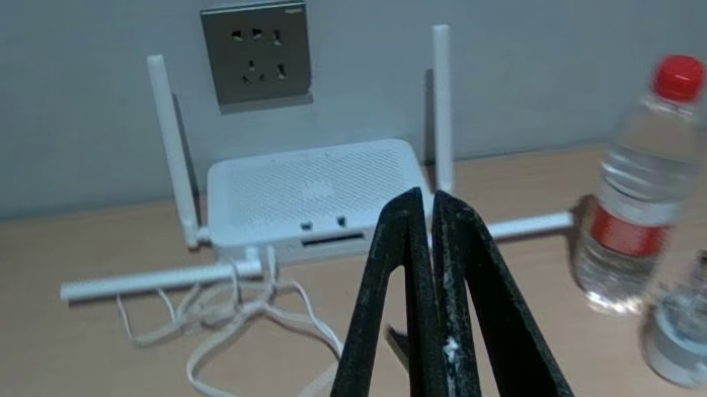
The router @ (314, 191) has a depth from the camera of 25 inches.
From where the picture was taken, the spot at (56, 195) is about 26 inches away.
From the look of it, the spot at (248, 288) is 23 inches from the camera.
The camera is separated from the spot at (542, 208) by 26 inches.
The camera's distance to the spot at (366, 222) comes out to 23 inches.
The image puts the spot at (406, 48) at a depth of 24 inches.
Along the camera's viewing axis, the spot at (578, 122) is 28 inches out.
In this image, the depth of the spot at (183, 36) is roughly 23 inches.
